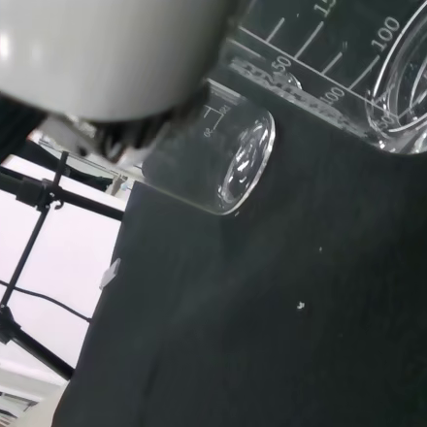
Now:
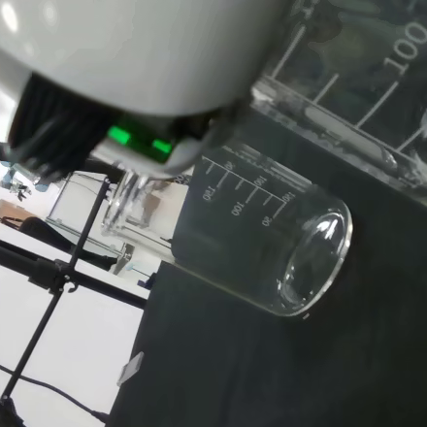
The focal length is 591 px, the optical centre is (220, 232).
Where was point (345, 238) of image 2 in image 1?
[268, 143]
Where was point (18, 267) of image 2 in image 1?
[5, 186]
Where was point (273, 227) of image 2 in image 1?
[213, 138]
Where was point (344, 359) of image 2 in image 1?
[258, 244]
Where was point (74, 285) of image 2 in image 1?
[60, 202]
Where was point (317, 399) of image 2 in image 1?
[238, 277]
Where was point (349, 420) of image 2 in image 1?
[256, 290]
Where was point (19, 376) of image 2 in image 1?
[14, 287]
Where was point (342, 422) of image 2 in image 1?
[251, 292]
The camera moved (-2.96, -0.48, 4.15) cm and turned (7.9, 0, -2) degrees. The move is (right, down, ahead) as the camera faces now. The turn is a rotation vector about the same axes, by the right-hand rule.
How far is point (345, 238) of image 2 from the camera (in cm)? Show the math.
Match in image 1: (268, 143)
Lens distortion: small
Without the rotation = (268, 143) rotated by (-7.9, 0, 2) degrees = (269, 227)
Parallax in x = 269 - 345 = -76 px
Pixels from centre = 269 - 220 = 49 px
Depth = (focal length * move right - pixels from centre * move ahead) / parallax = (591 * (-2.96) - 49 * 4.15) / (-76) = (-1749.36 - 203.35) / (-76) = -1952.71 / (-76) = 25.7 cm
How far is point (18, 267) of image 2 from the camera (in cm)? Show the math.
Match in image 1: (5, 186)
Lens distortion: small
Without the rotation = (5, 186) rotated by (-7.9, 0, 2) degrees = (6, 260)
Parallax in x = 6 - 18 = -12 px
Pixels from centre = 6 - 220 = -214 px
Depth = (focal length * move right - pixels from centre * move ahead) / parallax = (591 * (-2.96) - (-214) * 4.15) / (-12) = (-1749.36 - (-888.1)) / (-12) = -861.26 / (-12) = 71.8 cm
